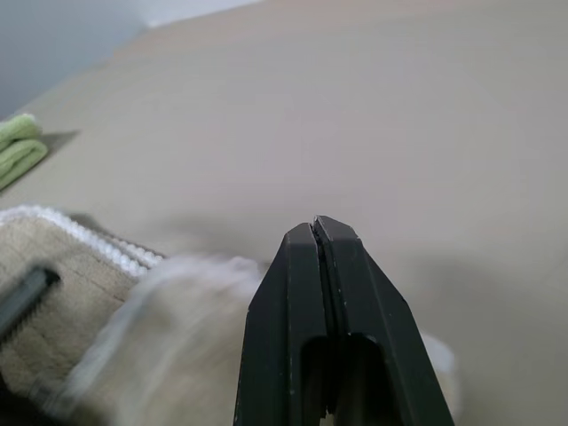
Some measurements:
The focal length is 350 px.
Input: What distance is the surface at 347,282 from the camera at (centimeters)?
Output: 7 centimeters.
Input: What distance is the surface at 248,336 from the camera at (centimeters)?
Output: 6 centimeters.
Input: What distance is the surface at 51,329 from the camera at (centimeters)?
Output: 17 centimeters.
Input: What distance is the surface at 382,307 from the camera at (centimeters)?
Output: 6 centimeters.
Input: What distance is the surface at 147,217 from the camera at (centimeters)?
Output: 23 centimeters.
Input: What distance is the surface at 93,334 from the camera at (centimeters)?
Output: 16 centimeters.
